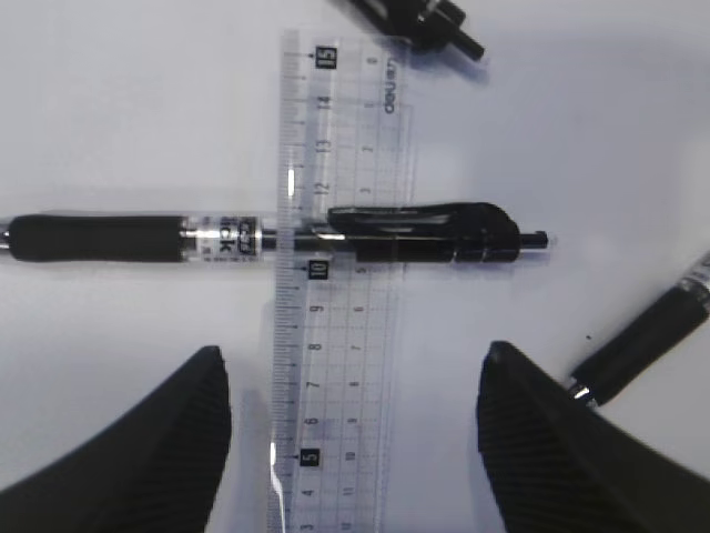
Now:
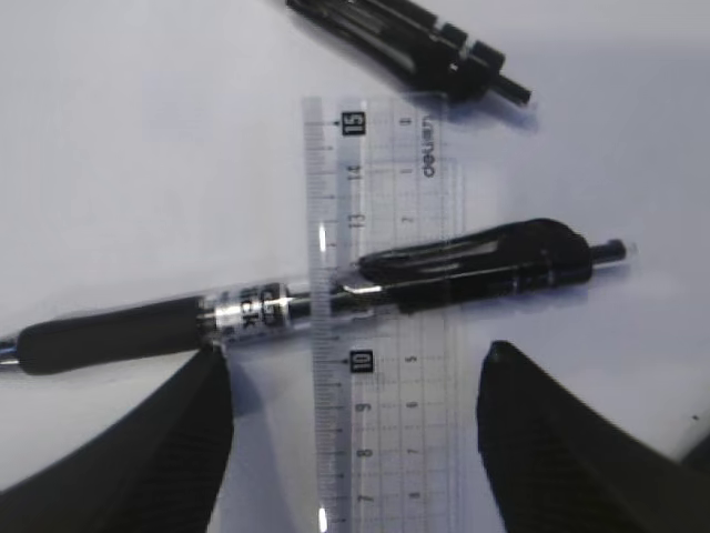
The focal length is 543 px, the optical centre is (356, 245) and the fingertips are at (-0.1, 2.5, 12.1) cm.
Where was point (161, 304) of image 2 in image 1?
[147, 218]
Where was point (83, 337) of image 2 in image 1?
[73, 232]
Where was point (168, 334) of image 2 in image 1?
[151, 245]
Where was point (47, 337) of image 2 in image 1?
[38, 228]
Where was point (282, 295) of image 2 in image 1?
[257, 229]
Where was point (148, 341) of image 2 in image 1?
[133, 247]
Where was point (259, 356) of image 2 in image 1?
[228, 275]
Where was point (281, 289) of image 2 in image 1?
[257, 223]
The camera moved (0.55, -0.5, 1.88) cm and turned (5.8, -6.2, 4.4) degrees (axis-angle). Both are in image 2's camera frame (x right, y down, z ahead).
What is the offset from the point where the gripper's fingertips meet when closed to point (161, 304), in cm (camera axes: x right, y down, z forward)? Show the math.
Match in image 1: (147, 218)
Lens distortion: small
Without the rotation = (147, 218) rotated by (-5.8, 6.2, -4.4) degrees = (212, 286)
Parallax in x = 212 - 161 = 51 px
Pixels from centre = 212 - 356 = -144 px
Depth = (focal length * move right - pixels from centre * move ahead) / parallax = (543 * 0.55 - (-144) * 1.88) / 51 = (298.65 - (-270.72)) / 51 = 569.37 / 51 = 11.2 cm
Right of the camera = (x - centre x) * depth / focal length = (161 - 356) * 11.2 / 543 = -4.0 cm
Down from the camera = (y - centre y) * depth / focal length = (304 - 245) * 11.2 / 543 = 1.2 cm
From the fingertips = (right, down, depth) - fingertips = (-4.0, 1.2, 11.2) - (-0.1, 2.5, 12.1) = (-3.9, -1.3, -0.9) cm
Between the fingers? maybe
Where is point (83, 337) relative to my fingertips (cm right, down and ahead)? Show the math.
Match in image 1: (73, 232)
Lens distortion: small
Without the rotation = (73, 232) rotated by (-5.8, 6.2, -4.4) degrees = (145, 305)
Parallax in x = 145 - 83 = 62 px
Pixels from centre = 145 - 356 = -211 px
Depth = (focal length * move right - pixels from centre * move ahead) / parallax = (543 * 0.55 - (-211) * 1.88) / 62 = (298.65 - (-396.68)) / 62 = 695.33 / 62 = 11.2 cm
Right of the camera = (x - centre x) * depth / focal length = (83 - 356) * 11.2 / 543 = -5.6 cm
Down from the camera = (y - centre y) * depth / focal length = (337 - 245) * 11.2 / 543 = 1.9 cm
From the fingertips = (right, down, depth) - fingertips = (-5.6, 1.9, 11.2) - (-0.1, 2.5, 12.1) = (-5.5, -0.6, -0.9) cm
Between the fingers? no
